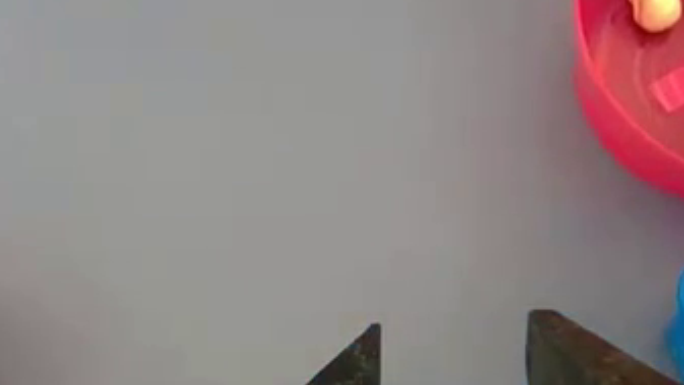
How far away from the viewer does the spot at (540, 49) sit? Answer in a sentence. From the lens, the spot at (540, 49) is about 244 mm away.
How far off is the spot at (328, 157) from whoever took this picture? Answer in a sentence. The photo places the spot at (328, 157) at a depth of 240 mm.
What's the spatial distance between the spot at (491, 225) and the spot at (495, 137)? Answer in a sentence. The segment joining the spot at (491, 225) and the spot at (495, 137) has a length of 33 mm.
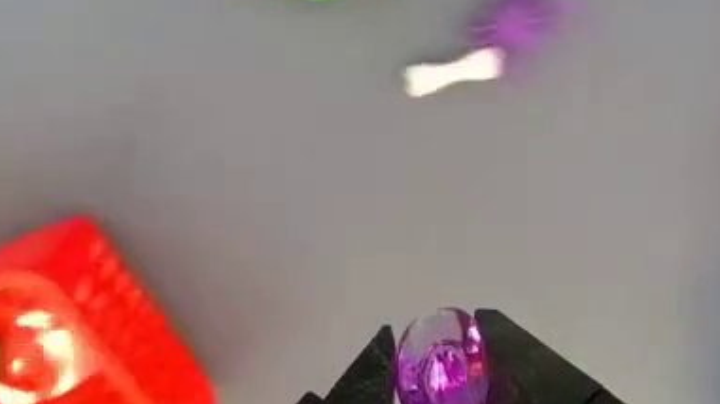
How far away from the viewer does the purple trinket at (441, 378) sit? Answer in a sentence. From the lens, the purple trinket at (441, 378) is about 92 mm away.
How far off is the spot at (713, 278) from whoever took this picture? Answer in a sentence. The photo places the spot at (713, 278) at a depth of 232 mm.
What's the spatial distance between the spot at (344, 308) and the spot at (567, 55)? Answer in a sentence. The segment joining the spot at (344, 308) and the spot at (567, 55) has a length of 115 mm.
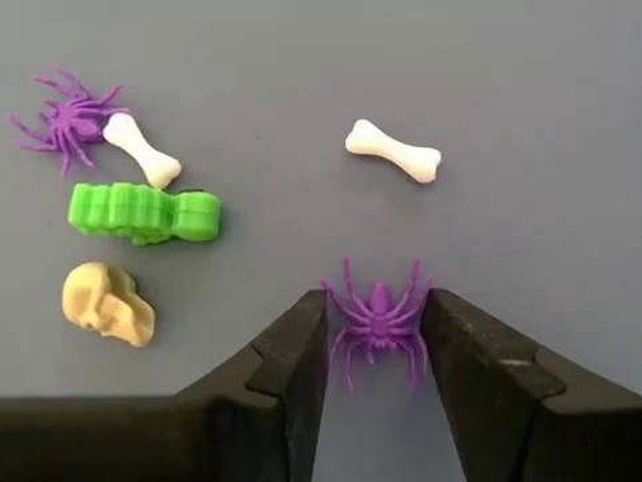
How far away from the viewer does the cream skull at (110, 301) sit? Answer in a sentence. From the lens, the cream skull at (110, 301) is about 100 mm away.
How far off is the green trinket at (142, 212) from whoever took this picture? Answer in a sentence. The photo places the green trinket at (142, 212) at a depth of 101 mm.
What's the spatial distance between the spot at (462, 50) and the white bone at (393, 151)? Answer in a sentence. The segment joining the spot at (462, 50) and the white bone at (393, 151) has a length of 34 mm.
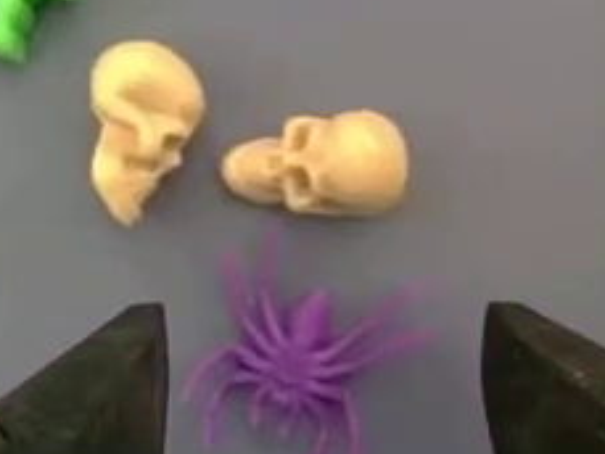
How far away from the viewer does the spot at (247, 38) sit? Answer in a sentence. From the lens, the spot at (247, 38) is about 125 mm away.
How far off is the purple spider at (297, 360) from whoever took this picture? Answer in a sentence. The photo places the purple spider at (297, 360) at a depth of 119 mm.
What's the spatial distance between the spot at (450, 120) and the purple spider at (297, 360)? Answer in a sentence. The segment joining the spot at (450, 120) and the purple spider at (297, 360) has a length of 41 mm.
